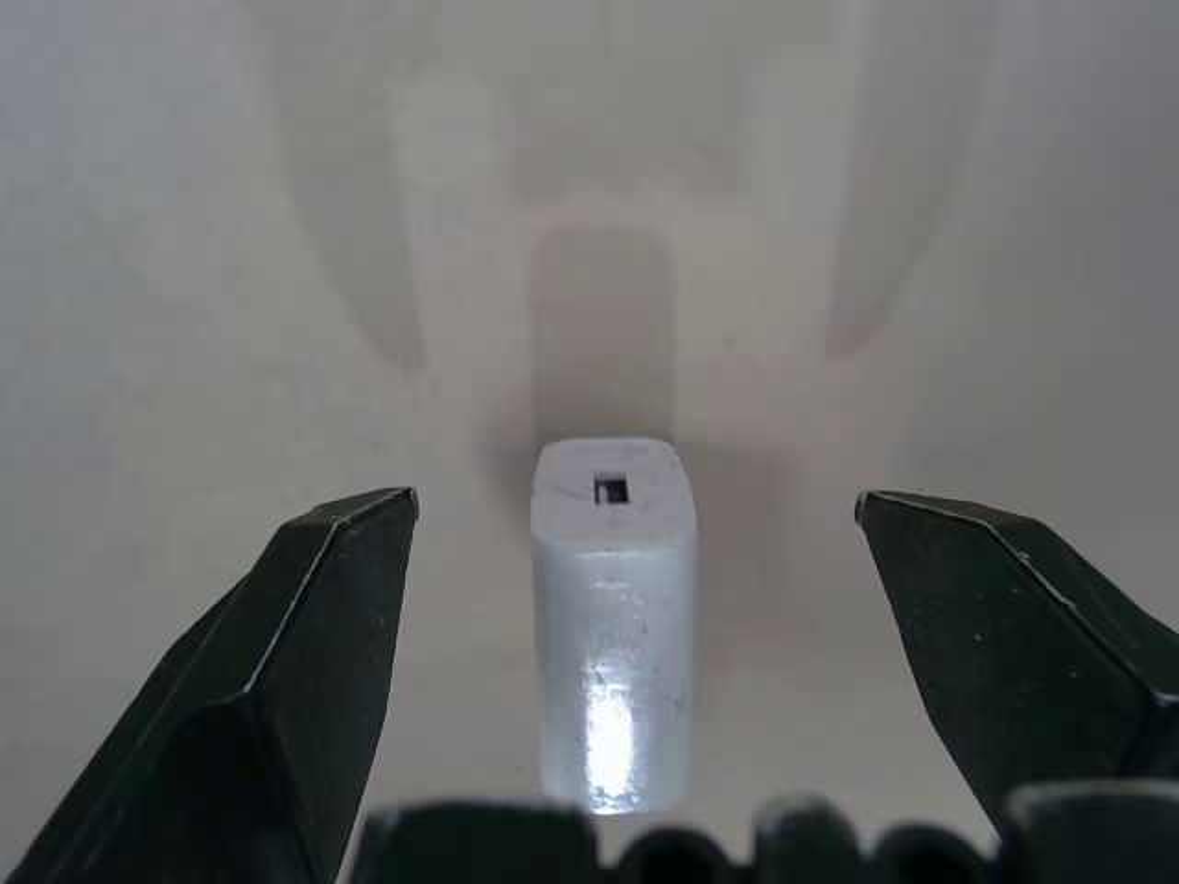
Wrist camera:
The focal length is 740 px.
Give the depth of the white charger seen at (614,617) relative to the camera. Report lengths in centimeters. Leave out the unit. 9.9
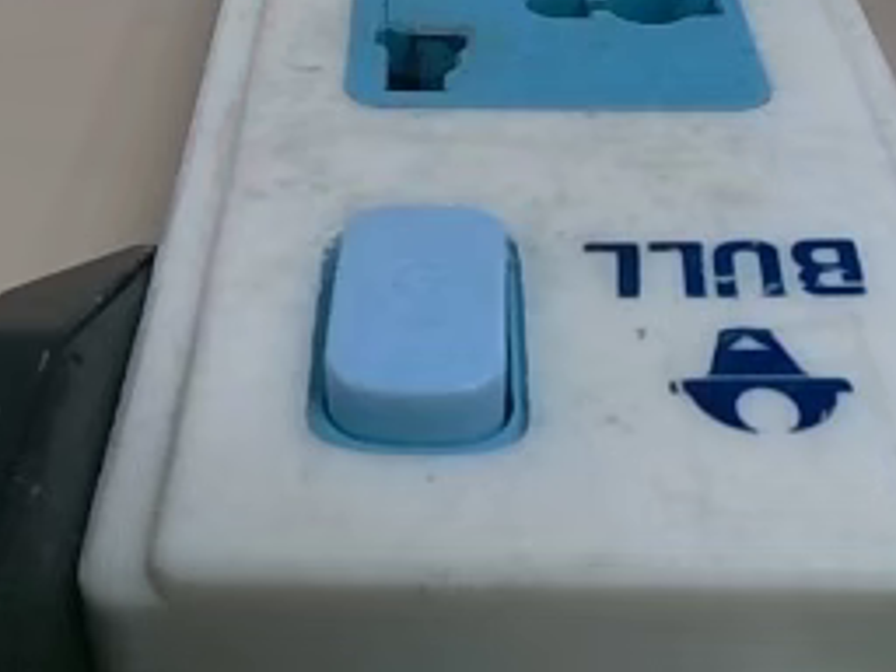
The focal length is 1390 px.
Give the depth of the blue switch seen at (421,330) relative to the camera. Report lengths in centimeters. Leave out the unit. 8.0
